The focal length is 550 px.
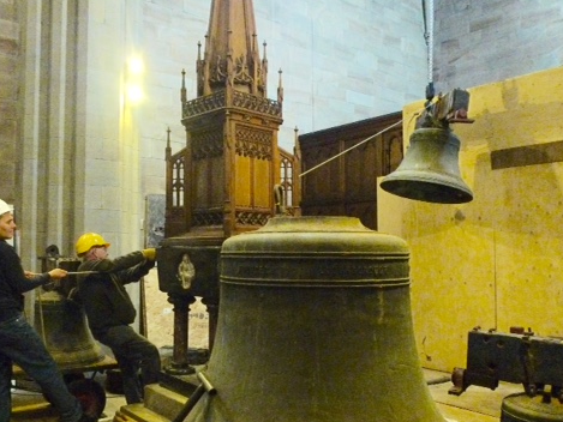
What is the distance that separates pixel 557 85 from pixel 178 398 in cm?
357

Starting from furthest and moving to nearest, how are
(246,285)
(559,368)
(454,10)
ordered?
(454,10) → (559,368) → (246,285)

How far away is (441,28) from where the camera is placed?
458 inches

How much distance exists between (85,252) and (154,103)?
121 inches

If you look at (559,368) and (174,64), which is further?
(174,64)

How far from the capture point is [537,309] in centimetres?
430

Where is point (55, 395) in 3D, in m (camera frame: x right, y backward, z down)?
(-1.58, -3.72, 1.29)

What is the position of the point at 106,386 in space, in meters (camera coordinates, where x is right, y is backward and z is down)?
(-1.76, -5.37, 1.77)

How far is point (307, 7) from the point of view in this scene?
9.57m

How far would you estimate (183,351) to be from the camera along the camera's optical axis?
3.63 meters

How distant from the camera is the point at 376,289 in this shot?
1.58m

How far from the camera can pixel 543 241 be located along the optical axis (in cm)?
431

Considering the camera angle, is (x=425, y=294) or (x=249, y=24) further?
(x=425, y=294)

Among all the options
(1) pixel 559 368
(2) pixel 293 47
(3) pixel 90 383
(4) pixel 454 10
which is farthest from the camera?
(4) pixel 454 10

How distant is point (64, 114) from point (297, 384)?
17.1 feet

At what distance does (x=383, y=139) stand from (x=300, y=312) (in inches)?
241

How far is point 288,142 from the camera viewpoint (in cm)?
877

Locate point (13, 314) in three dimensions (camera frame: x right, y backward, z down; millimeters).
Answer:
(-1863, -3690, 722)

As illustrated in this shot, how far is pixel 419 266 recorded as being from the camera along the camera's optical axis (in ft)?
16.9

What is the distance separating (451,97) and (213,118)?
1.77m

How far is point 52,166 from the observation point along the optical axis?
580 cm

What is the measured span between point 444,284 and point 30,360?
344 centimetres

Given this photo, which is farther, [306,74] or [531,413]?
[306,74]
